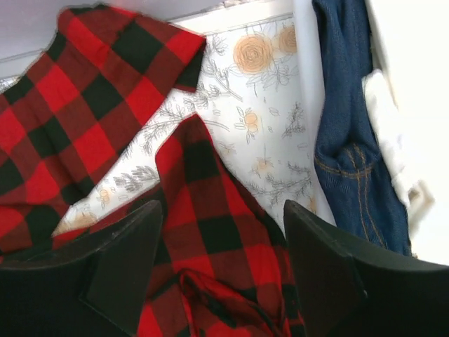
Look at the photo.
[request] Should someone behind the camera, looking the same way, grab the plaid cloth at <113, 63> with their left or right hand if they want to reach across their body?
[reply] Right.
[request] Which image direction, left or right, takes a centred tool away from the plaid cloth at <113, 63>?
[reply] Right.
